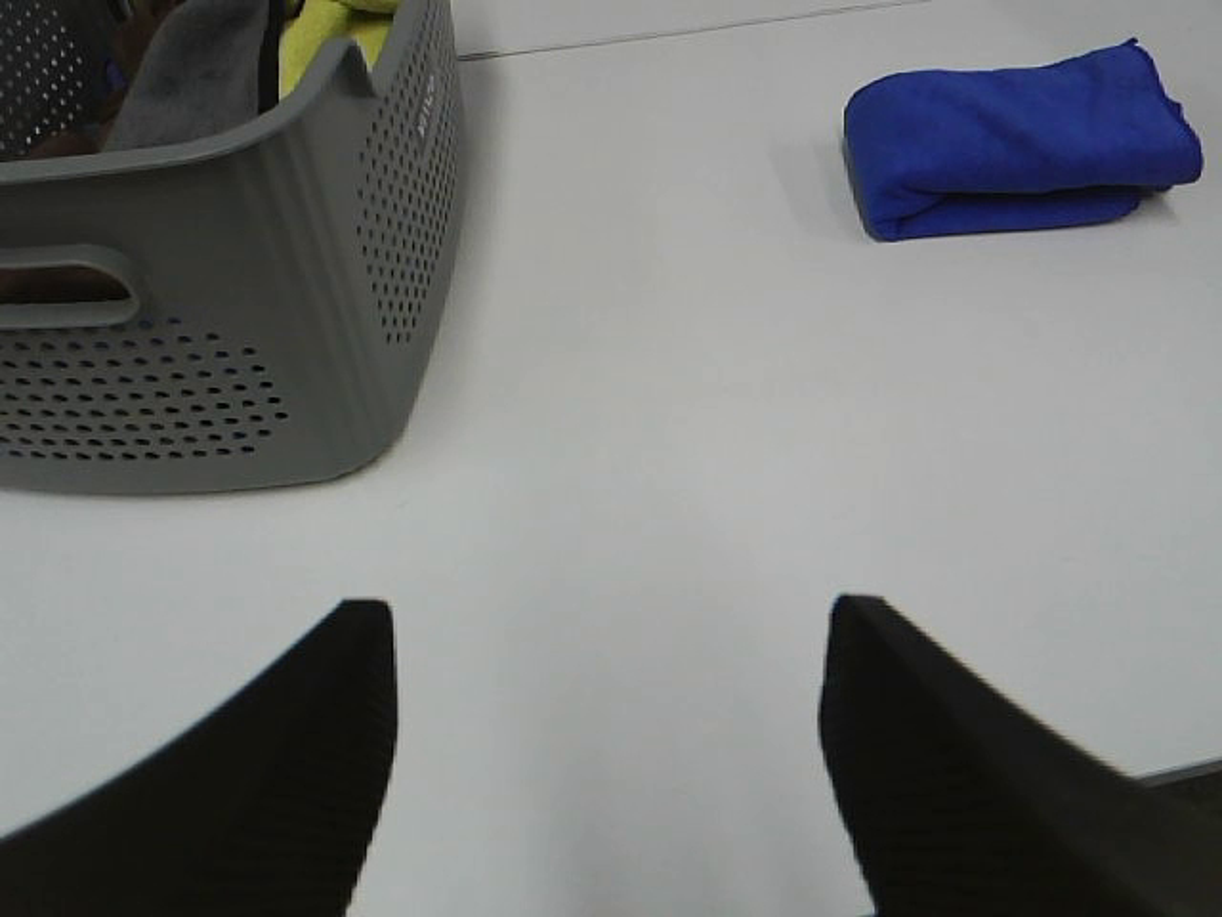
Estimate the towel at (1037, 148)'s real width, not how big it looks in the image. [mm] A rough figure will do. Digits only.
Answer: 93
